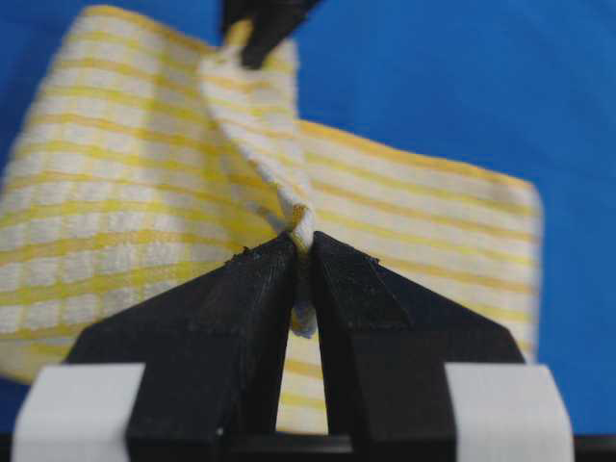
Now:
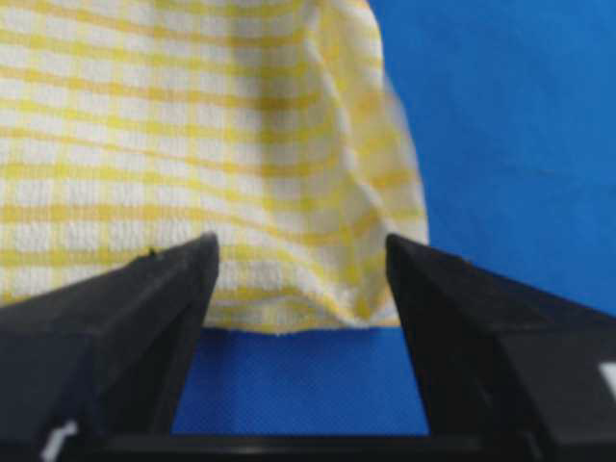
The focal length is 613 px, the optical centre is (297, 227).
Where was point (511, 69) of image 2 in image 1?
out of view
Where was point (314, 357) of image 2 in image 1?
out of view
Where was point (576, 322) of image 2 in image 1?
on the gripper
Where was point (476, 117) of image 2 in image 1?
[608, 293]
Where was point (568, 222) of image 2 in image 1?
out of view
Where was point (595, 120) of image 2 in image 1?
out of view
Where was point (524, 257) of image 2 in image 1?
out of view
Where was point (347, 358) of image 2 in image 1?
out of view
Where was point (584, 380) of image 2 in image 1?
on the gripper
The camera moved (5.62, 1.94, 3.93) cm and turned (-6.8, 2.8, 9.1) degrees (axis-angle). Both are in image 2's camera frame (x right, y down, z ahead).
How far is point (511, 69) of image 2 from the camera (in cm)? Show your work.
In image 1: out of view, so can't triangulate
Depth ≈ 25.9 cm
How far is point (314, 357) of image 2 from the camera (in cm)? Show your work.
In image 1: out of view, so can't triangulate
Depth ≈ 20.0 cm
